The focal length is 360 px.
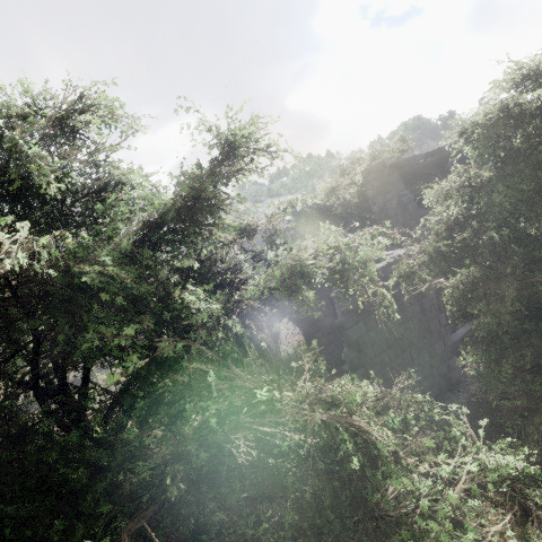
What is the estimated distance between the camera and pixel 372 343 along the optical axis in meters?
10.7

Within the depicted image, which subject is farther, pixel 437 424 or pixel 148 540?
pixel 437 424

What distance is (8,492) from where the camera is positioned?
3008 mm

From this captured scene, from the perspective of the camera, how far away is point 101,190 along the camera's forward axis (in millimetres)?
4456

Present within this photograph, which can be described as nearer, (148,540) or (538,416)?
(148,540)

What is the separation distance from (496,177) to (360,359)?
6.38 m

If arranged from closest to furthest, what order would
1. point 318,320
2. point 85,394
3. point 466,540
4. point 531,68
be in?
point 466,540 → point 85,394 → point 531,68 → point 318,320

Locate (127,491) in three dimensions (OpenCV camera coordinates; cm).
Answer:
(-103, 160, 269)

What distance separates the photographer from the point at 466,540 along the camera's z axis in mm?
2109

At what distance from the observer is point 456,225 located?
7943 mm

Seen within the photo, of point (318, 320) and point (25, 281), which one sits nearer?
point (25, 281)

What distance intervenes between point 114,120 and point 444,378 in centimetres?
1249

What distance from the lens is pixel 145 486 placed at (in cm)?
249

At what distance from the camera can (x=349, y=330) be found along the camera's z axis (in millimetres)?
10284

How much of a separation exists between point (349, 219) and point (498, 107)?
1807 cm

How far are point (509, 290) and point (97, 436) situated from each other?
5.28m

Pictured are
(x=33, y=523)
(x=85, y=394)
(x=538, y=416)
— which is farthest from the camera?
(x=85, y=394)

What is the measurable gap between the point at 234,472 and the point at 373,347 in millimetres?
8866

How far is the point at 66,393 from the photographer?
4767 mm

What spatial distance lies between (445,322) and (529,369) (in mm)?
8149

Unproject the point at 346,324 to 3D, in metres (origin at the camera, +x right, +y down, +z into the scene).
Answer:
(2.19, 1.55, 10.23)

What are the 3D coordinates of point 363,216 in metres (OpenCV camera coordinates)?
(6.52, -3.79, 24.84)

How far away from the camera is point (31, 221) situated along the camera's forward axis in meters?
3.97
